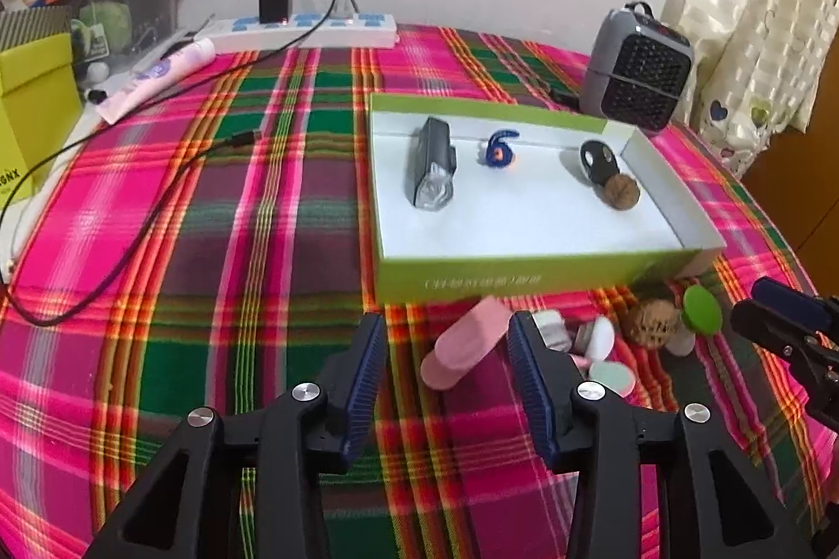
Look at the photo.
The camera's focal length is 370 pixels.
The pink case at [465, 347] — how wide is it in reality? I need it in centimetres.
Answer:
1.8 centimetres
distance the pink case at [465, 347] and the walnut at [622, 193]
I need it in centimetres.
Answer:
17.7 centimetres
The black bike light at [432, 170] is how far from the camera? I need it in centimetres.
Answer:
19.8 centimetres
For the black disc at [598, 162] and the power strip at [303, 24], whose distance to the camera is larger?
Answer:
the power strip
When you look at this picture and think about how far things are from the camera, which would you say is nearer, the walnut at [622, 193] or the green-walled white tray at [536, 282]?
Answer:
the green-walled white tray
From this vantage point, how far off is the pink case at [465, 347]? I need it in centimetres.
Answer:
13.8 centimetres
